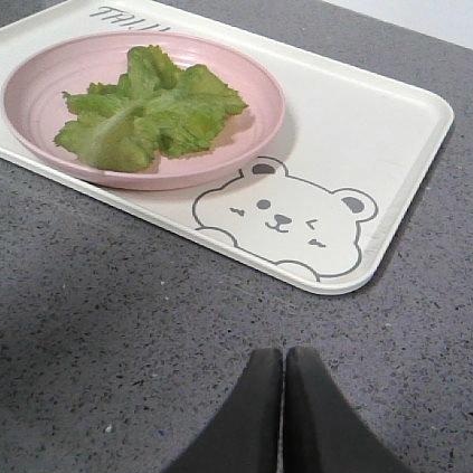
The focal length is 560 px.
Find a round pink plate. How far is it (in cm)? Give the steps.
Pixel: (36, 112)
Edge pixels: (3, 110), (284, 110)
Size in the image = 284 − 3 = 281 px
Real size ≈ 19.6 cm
Depth = focal length × real size ÷ size in the image = 560 × 19.6 ÷ 281 = 39.1 cm
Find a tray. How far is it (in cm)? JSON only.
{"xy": [310, 215], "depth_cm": 38.4}
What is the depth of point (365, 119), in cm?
48.3
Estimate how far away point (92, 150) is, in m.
0.335
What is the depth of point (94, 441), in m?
0.254
